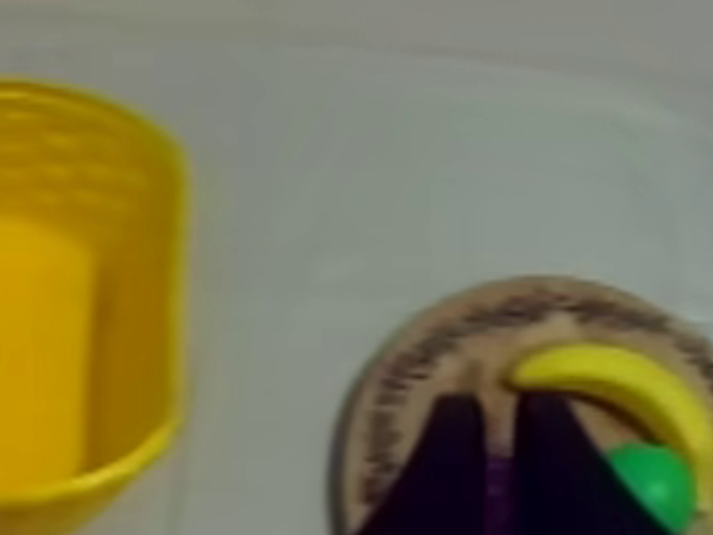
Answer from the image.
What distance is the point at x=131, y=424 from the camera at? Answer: 493 mm.
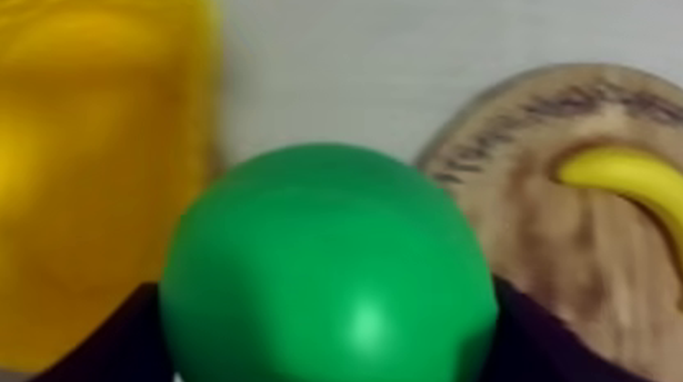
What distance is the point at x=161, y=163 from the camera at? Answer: 399 mm.
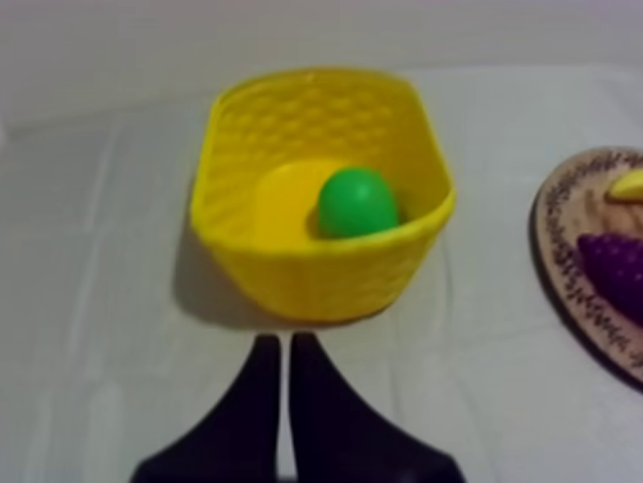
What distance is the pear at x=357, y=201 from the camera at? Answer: 416 mm.
